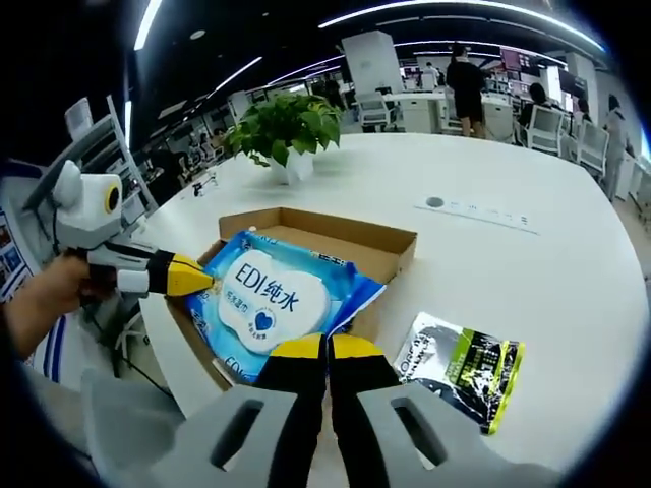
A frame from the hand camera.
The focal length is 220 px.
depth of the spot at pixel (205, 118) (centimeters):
491.1
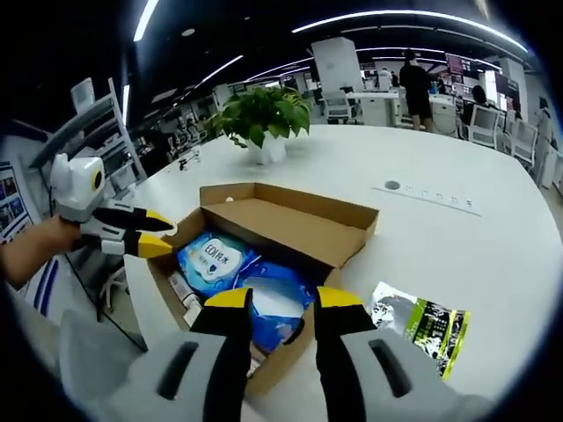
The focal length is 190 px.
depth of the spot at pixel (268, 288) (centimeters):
21.1
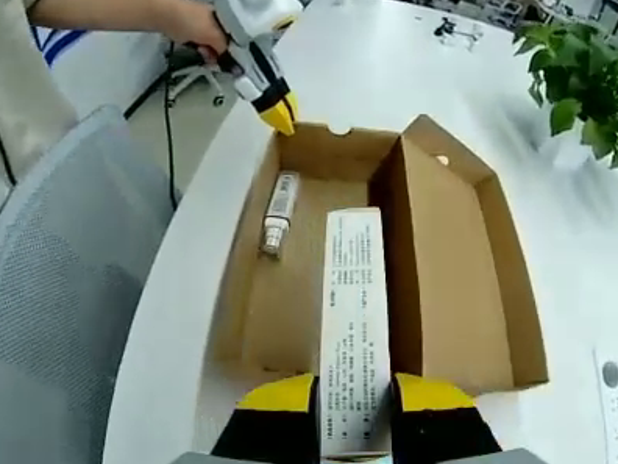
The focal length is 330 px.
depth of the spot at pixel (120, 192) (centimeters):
35.1
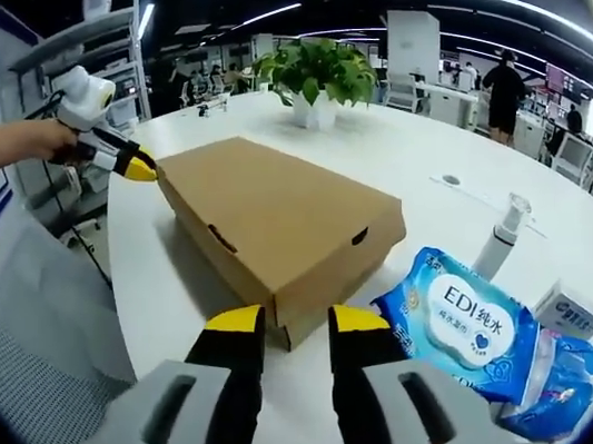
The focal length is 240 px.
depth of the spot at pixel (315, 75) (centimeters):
55.3
